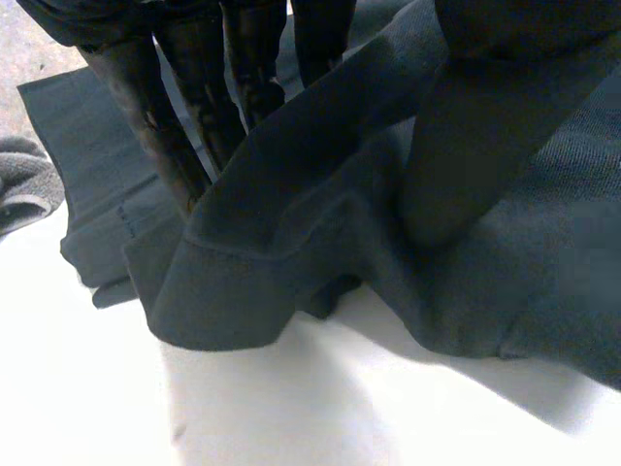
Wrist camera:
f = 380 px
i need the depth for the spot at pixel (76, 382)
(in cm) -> 15.3 cm
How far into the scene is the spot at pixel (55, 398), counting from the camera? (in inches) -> 5.9 in
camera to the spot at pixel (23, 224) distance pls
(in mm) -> 304 mm
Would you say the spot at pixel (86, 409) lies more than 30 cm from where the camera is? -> no
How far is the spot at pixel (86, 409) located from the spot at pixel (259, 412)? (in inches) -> 2.8 in
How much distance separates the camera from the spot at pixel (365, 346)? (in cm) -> 13.1 cm
